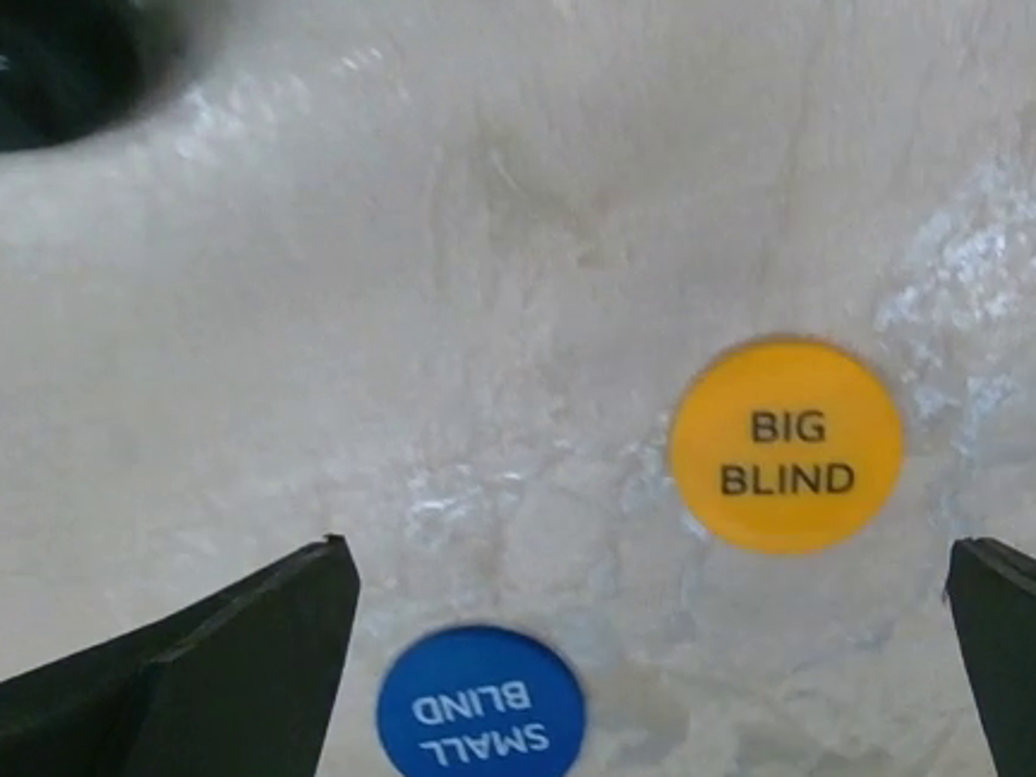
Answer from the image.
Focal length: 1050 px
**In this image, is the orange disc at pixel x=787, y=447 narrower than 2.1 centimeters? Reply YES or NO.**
NO

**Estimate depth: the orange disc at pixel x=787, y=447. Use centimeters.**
I'd say 22 centimeters.

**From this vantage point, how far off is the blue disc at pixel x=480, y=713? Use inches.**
The blue disc at pixel x=480, y=713 sits about 9 inches away.

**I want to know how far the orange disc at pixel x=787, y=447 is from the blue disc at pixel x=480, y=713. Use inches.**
Somewhere around 4 inches.

